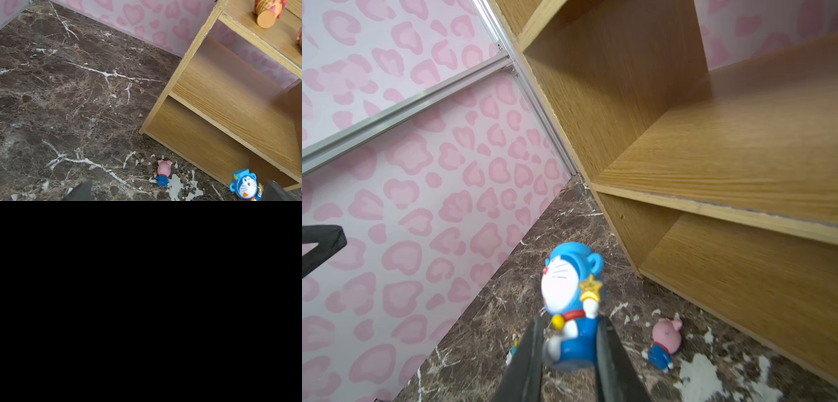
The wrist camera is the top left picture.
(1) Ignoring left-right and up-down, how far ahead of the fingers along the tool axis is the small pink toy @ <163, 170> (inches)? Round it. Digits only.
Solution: 8
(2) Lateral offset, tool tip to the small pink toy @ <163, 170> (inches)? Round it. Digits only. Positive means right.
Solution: -1
